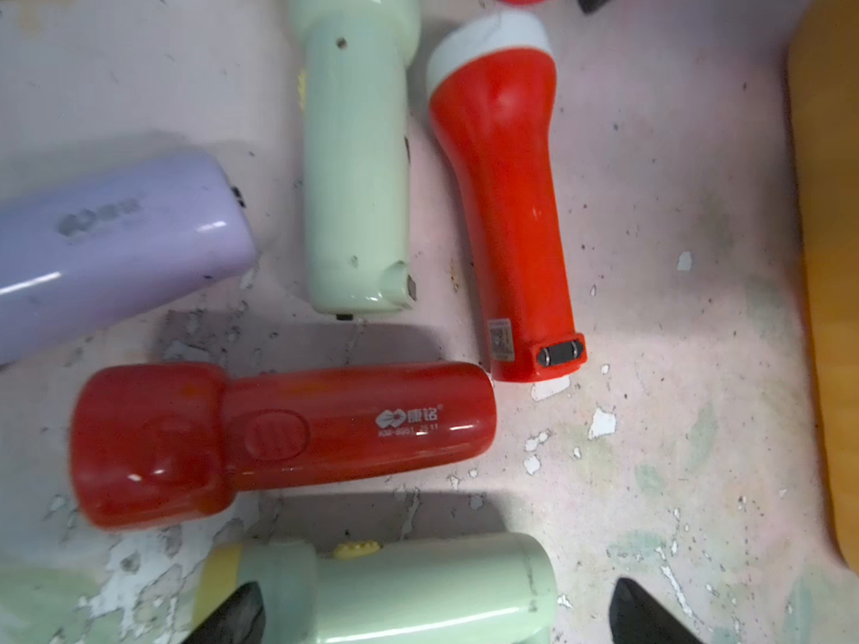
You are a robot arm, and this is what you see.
How much higher or lower than the tool line is the red flashlight at (179, 437), as seen by the wrist camera?
=> up 2.6 cm
How far away along the pointing direction is the red flashlight at (179, 437) from the gripper fingertips?
=> approx. 2.1 cm
Horizontally speaking, is the red flashlight at (179, 437) right of the tool tip? Return a boolean.
=> false
